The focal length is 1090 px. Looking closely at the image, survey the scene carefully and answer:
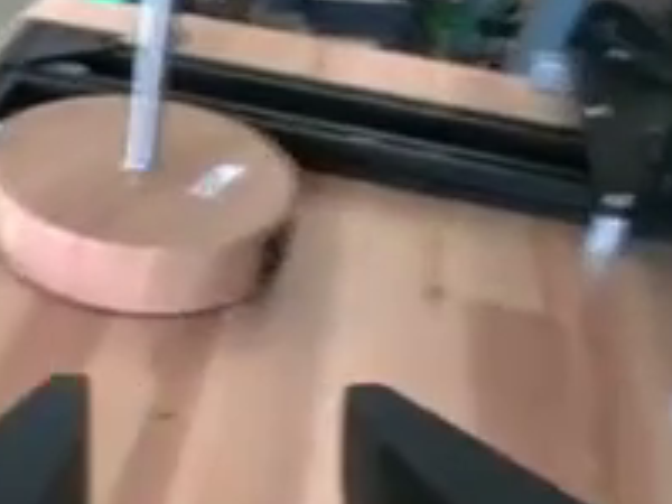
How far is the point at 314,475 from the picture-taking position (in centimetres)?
38.3

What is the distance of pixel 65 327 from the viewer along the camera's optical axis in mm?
422

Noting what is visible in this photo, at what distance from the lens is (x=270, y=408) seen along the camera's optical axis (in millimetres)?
407

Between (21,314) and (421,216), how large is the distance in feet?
0.71

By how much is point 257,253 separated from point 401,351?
0.07 meters

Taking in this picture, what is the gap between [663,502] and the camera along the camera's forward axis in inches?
16.24

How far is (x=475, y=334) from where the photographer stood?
478 mm

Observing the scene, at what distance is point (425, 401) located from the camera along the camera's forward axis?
1.417 ft

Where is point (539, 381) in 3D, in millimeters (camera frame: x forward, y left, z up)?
(459, -78, -52)

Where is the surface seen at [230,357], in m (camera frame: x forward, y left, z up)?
(0.428, 0.043, -0.042)

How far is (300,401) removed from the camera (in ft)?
1.36

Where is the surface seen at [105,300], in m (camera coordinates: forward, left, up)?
(0.433, 0.094, -0.020)

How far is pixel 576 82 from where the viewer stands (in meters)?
0.67

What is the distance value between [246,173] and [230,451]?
0.15 meters

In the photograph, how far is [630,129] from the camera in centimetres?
61.1
